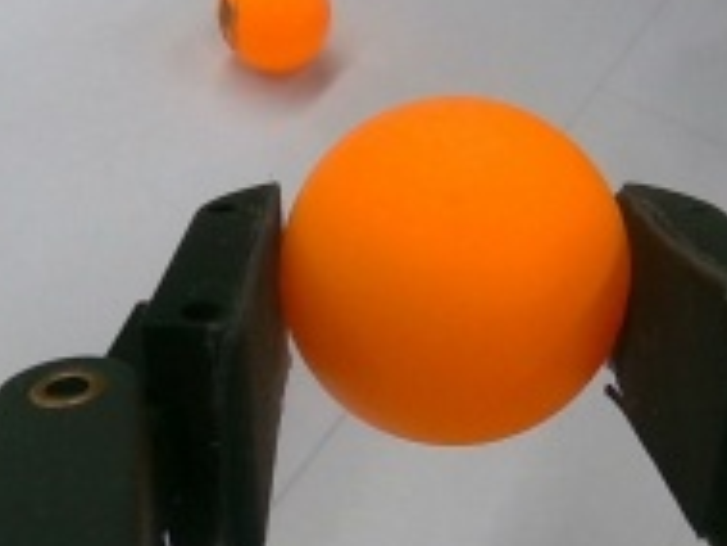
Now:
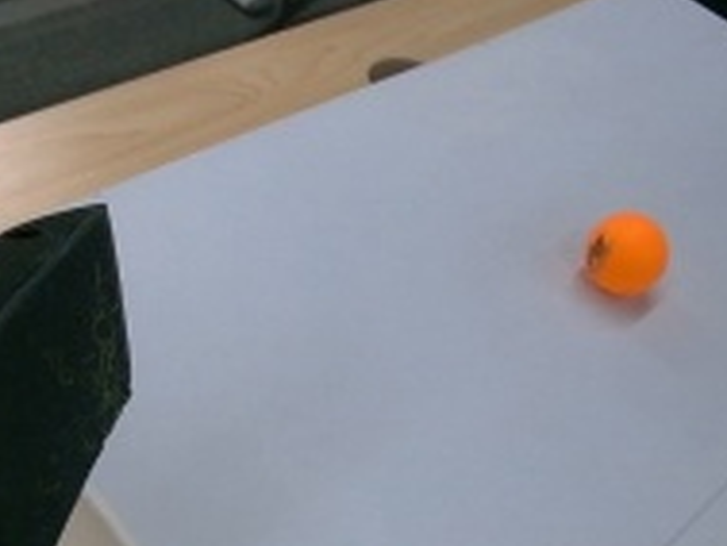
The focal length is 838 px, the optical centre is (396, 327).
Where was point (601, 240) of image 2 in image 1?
[226, 1]
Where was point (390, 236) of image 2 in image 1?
out of view
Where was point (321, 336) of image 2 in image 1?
out of view
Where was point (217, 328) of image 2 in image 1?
out of view
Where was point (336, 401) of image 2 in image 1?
out of view
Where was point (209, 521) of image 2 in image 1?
out of view
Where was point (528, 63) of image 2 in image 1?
out of view
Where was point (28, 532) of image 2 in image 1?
on the gripper
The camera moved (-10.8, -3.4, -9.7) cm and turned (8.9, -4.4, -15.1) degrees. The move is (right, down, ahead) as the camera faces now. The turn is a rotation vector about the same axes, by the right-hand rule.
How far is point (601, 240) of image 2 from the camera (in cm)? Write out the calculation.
In image 1: (226, 1)
Lens distortion: small
Without the rotation = (226, 1) rotated by (-8.9, 4.4, 15.1) degrees = (367, 122)
Disparity in x = 367 - 601 = -234 px
Pixels from centre = 367 - 396 = -29 px
Depth = (focal length · move right - pixels from centre · move ahead) / disparity = (838 · (-10.8) - (-29) · (-9.7)) / (-234) = (-9050.4 - 281.3) / (-234) = -9331.7 / (-234) = 39.9 cm
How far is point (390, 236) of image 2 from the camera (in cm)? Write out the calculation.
In image 1: out of view, so can't triangulate
Depth by eye ≈ 42.1 cm
